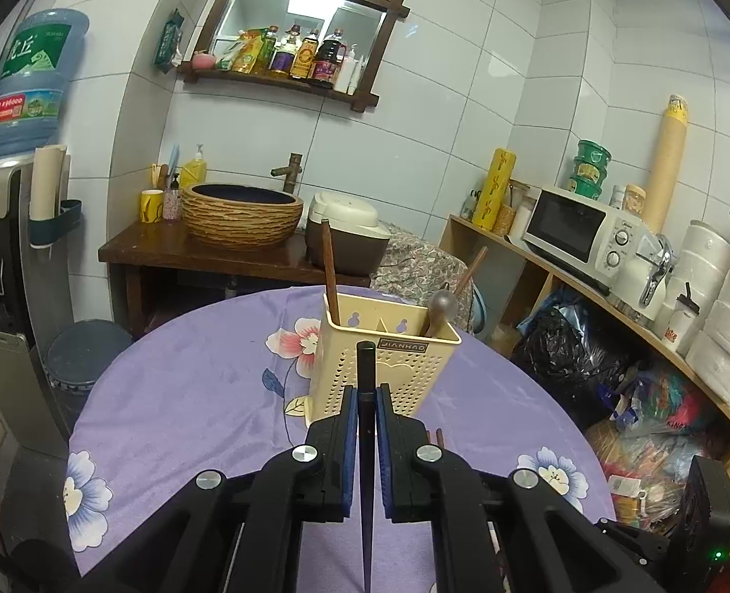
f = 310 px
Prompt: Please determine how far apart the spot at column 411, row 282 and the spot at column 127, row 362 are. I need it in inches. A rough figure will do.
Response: 30

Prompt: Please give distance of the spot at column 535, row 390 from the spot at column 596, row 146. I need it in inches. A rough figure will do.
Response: 37

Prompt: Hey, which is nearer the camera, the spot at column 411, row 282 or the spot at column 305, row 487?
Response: spot at column 305, row 487

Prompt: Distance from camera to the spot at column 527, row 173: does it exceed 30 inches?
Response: Yes

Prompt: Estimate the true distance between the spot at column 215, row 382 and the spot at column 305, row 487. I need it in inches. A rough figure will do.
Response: 14

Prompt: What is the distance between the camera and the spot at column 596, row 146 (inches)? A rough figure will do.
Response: 32

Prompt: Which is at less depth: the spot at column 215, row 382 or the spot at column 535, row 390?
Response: spot at column 215, row 382

